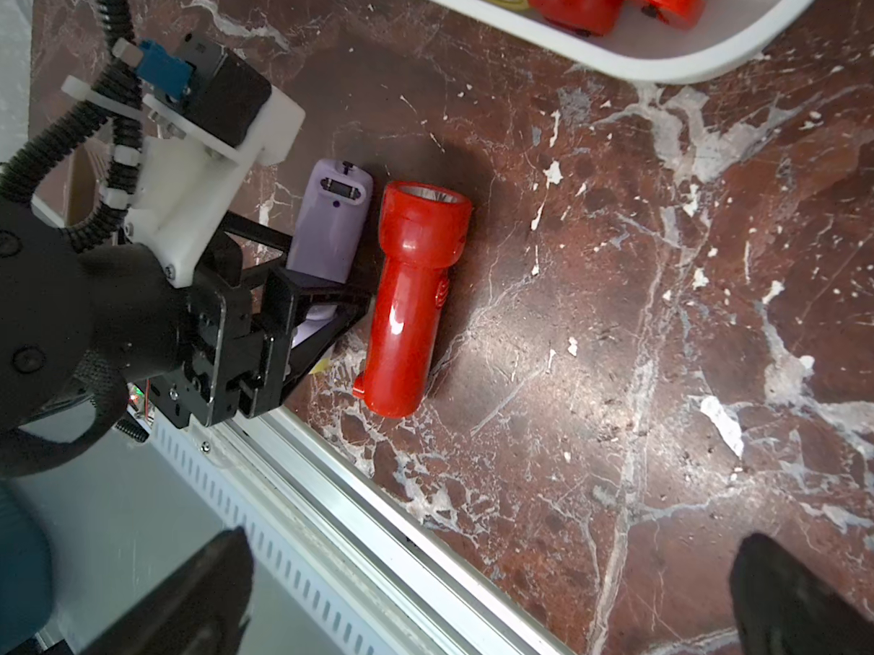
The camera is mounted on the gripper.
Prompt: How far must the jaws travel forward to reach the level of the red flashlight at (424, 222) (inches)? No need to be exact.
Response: 6 inches.

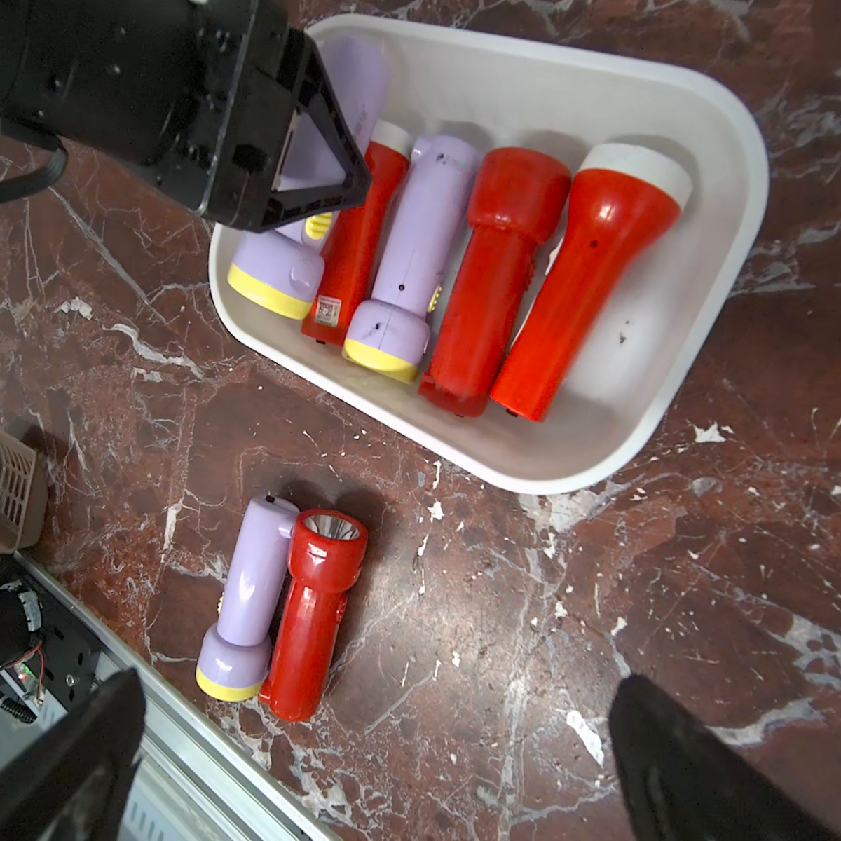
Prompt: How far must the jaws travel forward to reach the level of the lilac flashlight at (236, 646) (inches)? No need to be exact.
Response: 6 inches.

